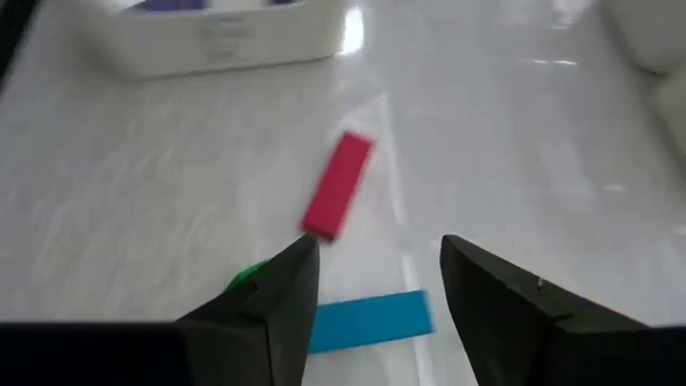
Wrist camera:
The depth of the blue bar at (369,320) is 19.6 centimetres.
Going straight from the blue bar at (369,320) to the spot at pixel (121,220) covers 16.1 centimetres.
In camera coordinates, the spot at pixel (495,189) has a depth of 26.1 centimetres.
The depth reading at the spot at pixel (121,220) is 21.4 centimetres.
